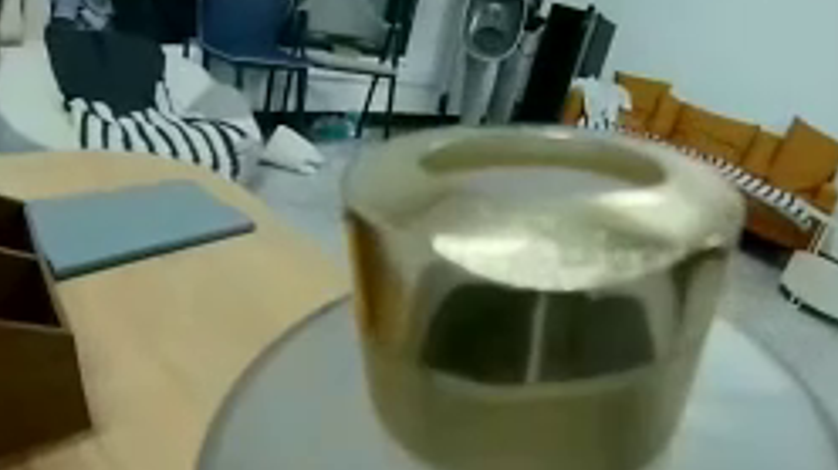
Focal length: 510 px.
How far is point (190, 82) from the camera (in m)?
1.757
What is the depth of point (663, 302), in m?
0.073
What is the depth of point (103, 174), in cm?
56.2
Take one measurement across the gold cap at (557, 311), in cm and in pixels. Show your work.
True span: about 5.8 cm
Opposite edges: (356, 311), (718, 311)
Span in the image = 718 - 356 = 362 px
